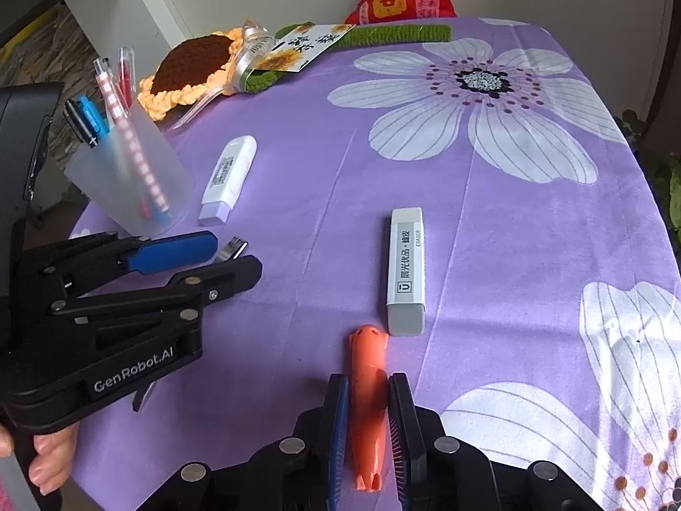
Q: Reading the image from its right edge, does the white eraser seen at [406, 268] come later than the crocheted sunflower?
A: no
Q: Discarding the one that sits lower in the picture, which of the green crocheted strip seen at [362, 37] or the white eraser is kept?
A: the green crocheted strip
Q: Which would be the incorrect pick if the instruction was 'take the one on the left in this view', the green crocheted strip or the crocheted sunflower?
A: the green crocheted strip
